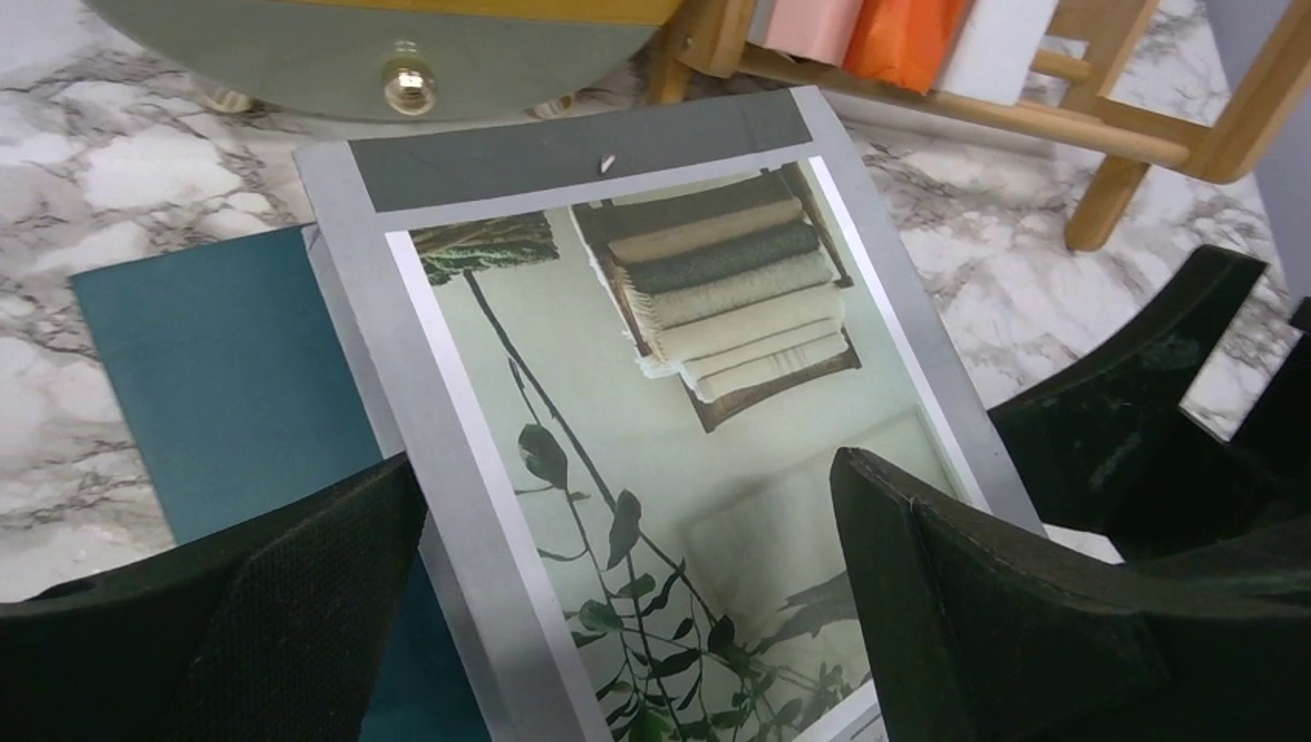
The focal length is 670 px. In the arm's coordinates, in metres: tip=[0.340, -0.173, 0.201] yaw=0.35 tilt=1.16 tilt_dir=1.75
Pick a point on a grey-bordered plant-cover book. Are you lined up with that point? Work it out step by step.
Grey-bordered plant-cover book: at (629, 333)
Going straight down, the gripper lands at: (628, 462)
Error right in the picture ≈ 0.000 m
Error up in the picture ≈ 0.029 m
Picture right, in the arm's axes = (cos(yaw), sin(yaw)) = (cos(0.35), sin(0.35)) = (0.939, 0.343)
Picture up, in the arm's axes = (-sin(yaw), cos(yaw)) = (-0.343, 0.939)
Move = error right × picture right + error up × picture up = 0.000 × (0.939, 0.343) + 0.029 × (-0.343, 0.939) = (-0.010, 0.027) m
New position = tip + move = (0.340, -0.173) + (-0.010, 0.027) = (0.330, -0.146) m
Distance to move = √((-0.010)² + 0.027²) = 0.029 m
Lined up (within 0.02 m)? 0.029 ≥ 0.02, so no
